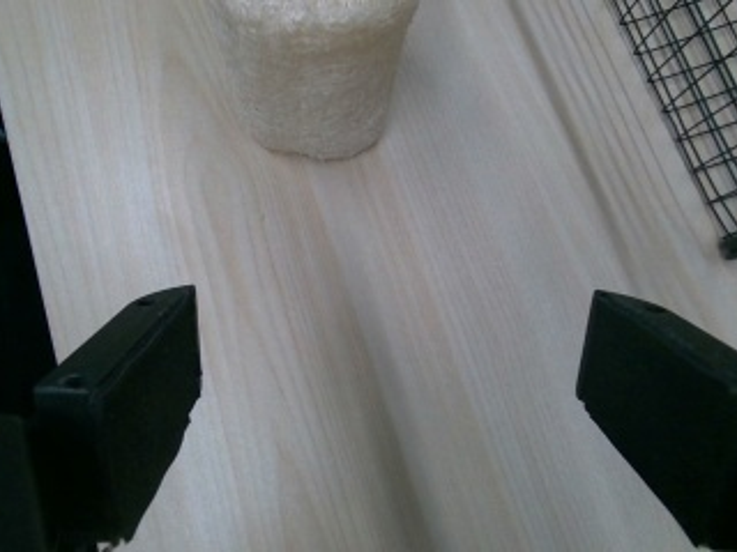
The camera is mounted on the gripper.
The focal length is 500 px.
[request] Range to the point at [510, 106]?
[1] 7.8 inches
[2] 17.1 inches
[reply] 1
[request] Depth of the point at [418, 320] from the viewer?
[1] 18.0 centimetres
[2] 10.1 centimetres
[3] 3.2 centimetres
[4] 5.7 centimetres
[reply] 1
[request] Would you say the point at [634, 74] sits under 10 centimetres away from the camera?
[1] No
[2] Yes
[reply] 1
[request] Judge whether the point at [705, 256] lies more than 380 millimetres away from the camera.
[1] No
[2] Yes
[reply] 1
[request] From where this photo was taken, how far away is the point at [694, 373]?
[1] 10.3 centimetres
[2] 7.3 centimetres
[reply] 2
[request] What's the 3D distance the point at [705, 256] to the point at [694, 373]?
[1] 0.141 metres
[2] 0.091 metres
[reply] 1
